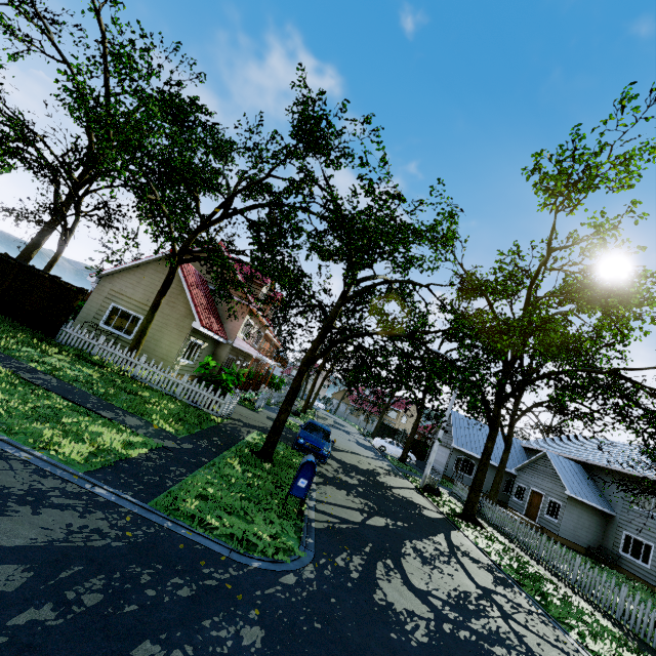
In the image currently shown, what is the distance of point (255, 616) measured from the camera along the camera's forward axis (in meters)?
4.16

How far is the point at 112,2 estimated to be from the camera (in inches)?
750

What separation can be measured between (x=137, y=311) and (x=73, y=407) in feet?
37.6

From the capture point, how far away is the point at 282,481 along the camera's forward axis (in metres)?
9.55

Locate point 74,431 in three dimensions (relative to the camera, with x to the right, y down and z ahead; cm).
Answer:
(-534, 217, 691)

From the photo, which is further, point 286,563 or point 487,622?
point 487,622

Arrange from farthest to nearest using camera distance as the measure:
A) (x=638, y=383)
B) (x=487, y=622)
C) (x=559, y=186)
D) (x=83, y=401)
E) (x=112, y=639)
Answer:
(x=638, y=383)
(x=559, y=186)
(x=83, y=401)
(x=487, y=622)
(x=112, y=639)

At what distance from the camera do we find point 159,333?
18.0 m

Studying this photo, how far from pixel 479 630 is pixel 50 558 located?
289 inches

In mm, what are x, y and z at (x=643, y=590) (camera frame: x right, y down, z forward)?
(17357, 14478, 18062)

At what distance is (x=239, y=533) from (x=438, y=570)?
5762mm

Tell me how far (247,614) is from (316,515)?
4.63 m

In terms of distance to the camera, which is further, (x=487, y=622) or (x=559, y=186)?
(x=559, y=186)

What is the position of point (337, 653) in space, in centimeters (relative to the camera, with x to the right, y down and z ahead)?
(12, 413, 416)

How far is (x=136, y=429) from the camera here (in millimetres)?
8508

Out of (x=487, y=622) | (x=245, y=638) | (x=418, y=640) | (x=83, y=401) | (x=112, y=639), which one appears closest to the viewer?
(x=112, y=639)

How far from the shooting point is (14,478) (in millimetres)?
4730

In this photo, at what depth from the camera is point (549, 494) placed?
24625 millimetres

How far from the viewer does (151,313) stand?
1543 cm

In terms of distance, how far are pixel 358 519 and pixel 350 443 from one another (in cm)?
1934

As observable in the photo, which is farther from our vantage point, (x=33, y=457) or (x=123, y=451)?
(x=123, y=451)

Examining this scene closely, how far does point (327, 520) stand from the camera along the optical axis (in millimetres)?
8500

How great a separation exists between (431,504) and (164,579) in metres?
16.2
